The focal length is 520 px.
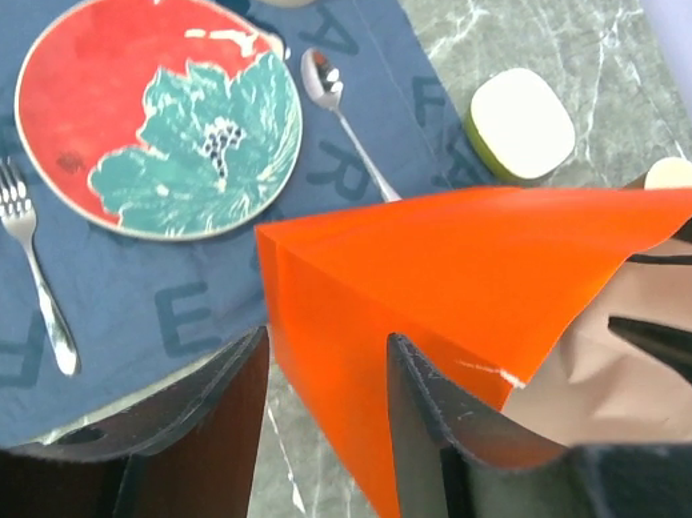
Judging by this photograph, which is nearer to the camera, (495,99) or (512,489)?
(512,489)

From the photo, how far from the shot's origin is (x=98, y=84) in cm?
42.2

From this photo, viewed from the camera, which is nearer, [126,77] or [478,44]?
[126,77]

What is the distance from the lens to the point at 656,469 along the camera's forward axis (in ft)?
0.104

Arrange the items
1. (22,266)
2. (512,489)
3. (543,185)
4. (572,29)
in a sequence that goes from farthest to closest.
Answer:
(572,29) > (543,185) > (22,266) > (512,489)

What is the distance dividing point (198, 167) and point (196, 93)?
6.6cm

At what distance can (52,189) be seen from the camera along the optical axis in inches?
15.00

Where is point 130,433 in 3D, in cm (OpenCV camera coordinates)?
(-3.2, 2.6, 7.6)

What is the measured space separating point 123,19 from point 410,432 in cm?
44.9

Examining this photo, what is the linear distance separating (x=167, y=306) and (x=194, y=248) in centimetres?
5.1

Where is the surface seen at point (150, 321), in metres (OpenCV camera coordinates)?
(-0.151, 0.049, 0.401)

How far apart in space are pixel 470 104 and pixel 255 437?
433mm

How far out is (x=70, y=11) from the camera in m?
0.416

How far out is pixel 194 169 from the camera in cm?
43.2

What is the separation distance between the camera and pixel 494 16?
0.586m

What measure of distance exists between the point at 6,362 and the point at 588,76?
644 mm

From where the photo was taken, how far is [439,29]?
0.557 meters

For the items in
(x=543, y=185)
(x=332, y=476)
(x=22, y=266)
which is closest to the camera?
(x=22, y=266)

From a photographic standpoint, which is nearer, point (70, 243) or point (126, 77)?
point (70, 243)

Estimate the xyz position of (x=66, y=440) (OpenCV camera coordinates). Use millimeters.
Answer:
(-40, 26, 74)

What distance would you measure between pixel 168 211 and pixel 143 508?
37.6 centimetres

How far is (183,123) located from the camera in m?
0.439

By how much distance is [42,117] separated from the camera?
0.396 meters
